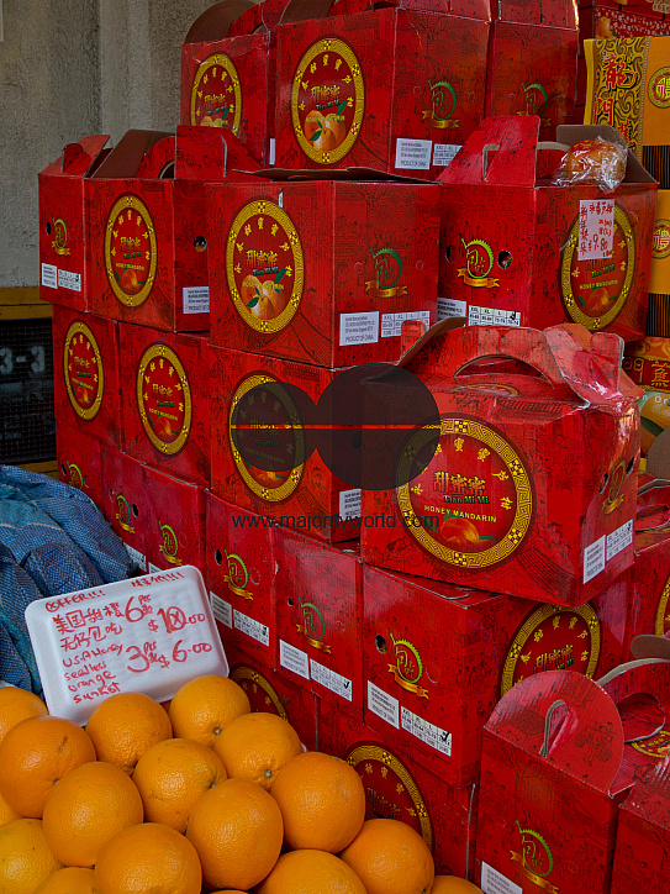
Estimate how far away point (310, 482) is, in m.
1.505
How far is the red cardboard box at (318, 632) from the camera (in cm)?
147.3
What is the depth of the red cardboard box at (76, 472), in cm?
225.2
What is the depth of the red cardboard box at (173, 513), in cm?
184.8
